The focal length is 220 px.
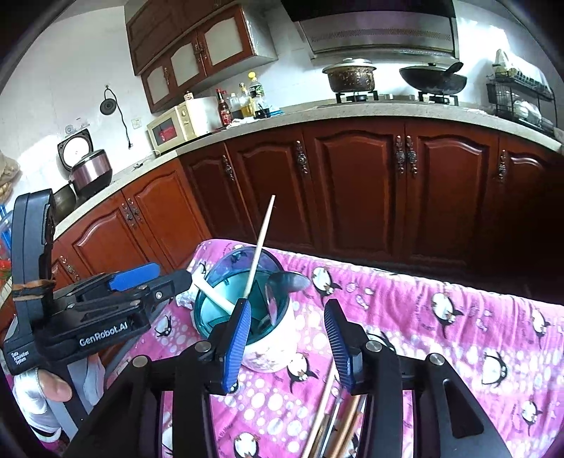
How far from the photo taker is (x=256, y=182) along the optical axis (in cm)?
102.7

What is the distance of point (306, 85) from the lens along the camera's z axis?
105.4cm

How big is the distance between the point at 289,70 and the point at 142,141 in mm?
1217

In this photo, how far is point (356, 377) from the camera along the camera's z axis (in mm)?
68

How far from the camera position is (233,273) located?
0.947ft

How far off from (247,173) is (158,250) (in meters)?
0.659

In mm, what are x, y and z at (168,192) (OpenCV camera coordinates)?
(-669, -334, 1103)

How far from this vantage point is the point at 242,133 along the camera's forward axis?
0.863 m

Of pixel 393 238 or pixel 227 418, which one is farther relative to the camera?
pixel 393 238

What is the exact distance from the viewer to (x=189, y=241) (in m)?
1.296

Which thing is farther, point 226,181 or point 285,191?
point 226,181

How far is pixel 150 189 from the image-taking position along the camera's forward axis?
99.4 centimetres

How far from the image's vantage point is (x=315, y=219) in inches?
40.15

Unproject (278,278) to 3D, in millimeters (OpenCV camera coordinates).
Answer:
(-4, 24, 185)

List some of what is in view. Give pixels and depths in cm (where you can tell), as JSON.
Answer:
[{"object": "pink cloth", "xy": [458, 335], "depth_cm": 20.8}, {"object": "white spoon", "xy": [215, 294], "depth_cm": 26.8}, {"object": "teal utensil holder", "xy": [258, 314]}, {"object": "metal spoon", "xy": [286, 282], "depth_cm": 18.6}, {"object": "wooden chopstick", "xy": [259, 247], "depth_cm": 26.2}]

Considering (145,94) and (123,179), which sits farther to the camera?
(145,94)

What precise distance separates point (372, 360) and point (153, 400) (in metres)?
0.082

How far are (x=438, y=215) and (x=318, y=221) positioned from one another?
1.836 feet
